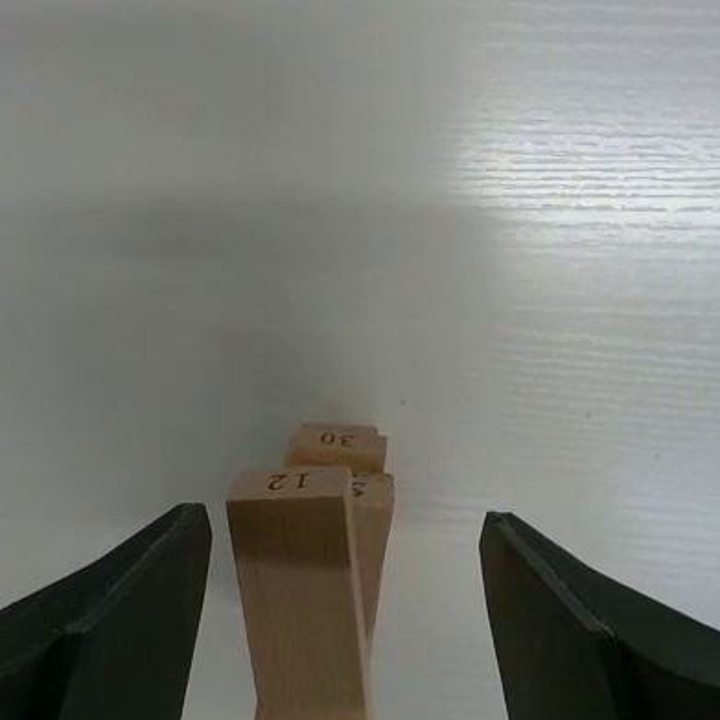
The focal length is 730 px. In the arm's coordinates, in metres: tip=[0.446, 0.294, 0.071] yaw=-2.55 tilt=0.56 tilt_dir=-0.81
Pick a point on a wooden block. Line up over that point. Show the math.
Wooden block: pixel (291, 518)
Spot straight below the gripper: (338, 526)
Error right in the image ≈ -0.010 m
Error up in the image ≈ 0.002 m
Image right, in the arm's axes = (cos(yaw), sin(yaw)) = (cos(-2.55), sin(-2.55)) = (-0.830, -0.558)
Image up, in the arm's axes = (-sin(yaw), cos(yaw)) = (0.558, -0.830)
Move = error right · image right + error up · image up = -0.010 · (-0.830, -0.558) + 0.002 · (0.558, -0.830) = (0.009, 0.004) m
Target = tip + move = (0.446, 0.294) + (0.009, 0.004) = (0.455, 0.298) m
Distance to move = √(0.009² + 0.004²) = 0.010 m
Lined up to begin with (within 0.02 m)? 0.010 < 0.02, so yes
